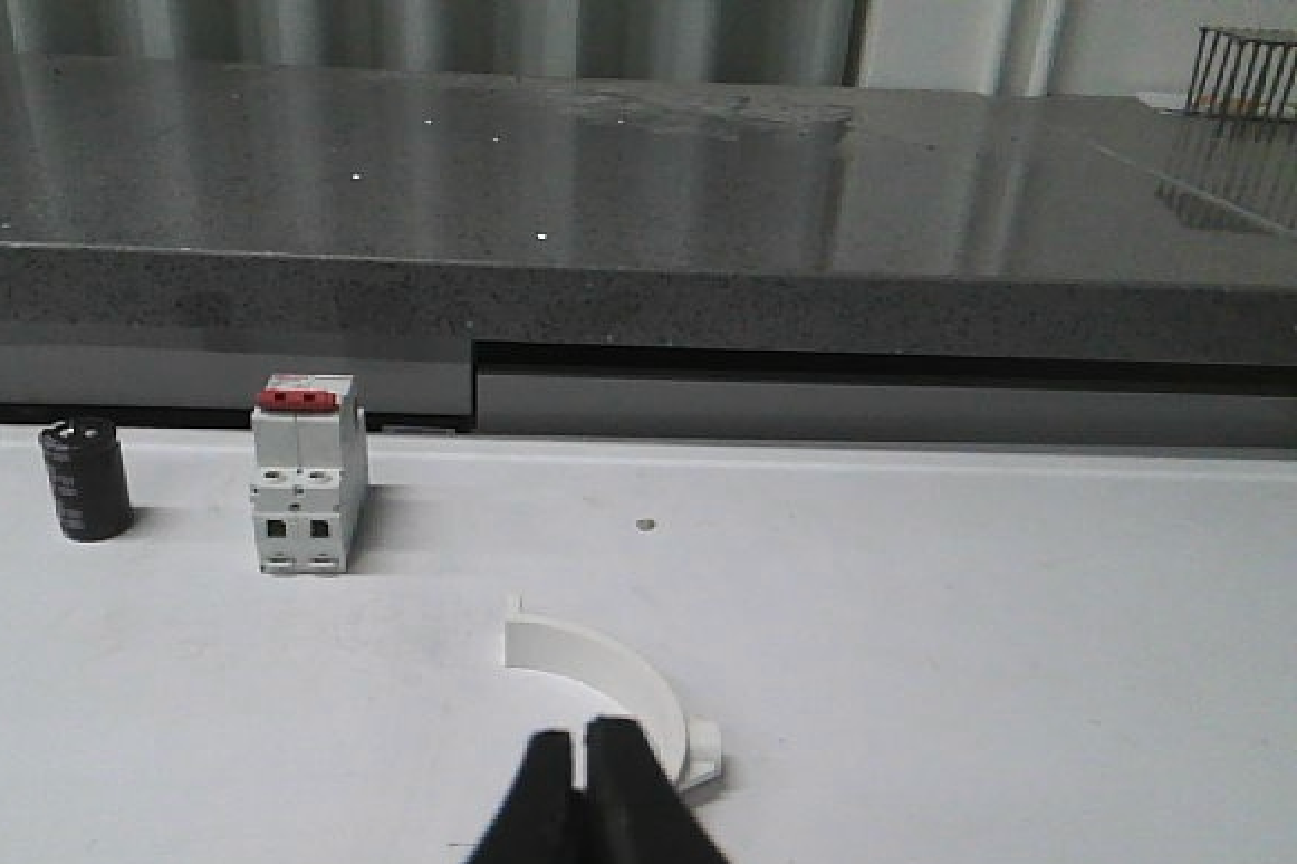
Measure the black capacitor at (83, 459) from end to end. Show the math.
Physical span: about 5.3 cm
Opposite edges: (73, 417), (102, 539)
Apparent span = sqrt((102 - 73)^2 + (539 - 417)^2) = 125 px
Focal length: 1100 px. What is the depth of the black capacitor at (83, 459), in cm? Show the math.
Distance from the camera = focal length * physical span / apparent span = 1100 * 5.3 / 125 = 46.6 cm
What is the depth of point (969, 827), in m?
0.352
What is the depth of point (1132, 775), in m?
0.376
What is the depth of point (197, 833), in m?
0.336
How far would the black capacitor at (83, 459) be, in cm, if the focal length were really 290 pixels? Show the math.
Distance from the camera = focal length * physical span / apparent span = 290 * 5.3 / 125 = 12.3 cm
